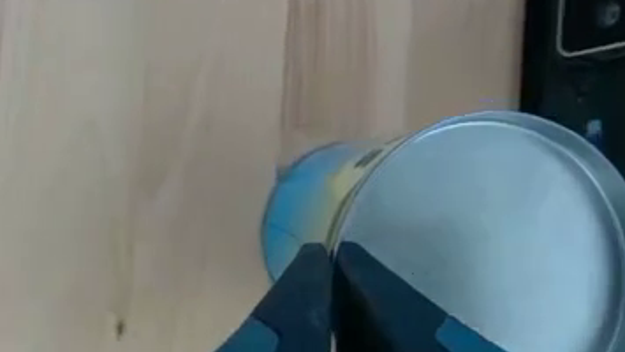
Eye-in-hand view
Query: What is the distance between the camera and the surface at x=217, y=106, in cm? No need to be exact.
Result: approximately 20 cm
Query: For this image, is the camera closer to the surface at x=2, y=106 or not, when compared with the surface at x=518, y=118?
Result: no
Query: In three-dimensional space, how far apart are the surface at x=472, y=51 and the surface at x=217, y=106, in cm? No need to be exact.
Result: approximately 10 cm
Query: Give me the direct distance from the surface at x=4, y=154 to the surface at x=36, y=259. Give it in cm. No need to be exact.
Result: approximately 4 cm
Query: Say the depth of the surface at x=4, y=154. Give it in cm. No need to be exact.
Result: approximately 18 cm
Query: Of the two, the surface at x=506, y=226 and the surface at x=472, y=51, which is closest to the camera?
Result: the surface at x=506, y=226
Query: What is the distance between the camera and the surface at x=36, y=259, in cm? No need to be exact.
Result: approximately 18 cm
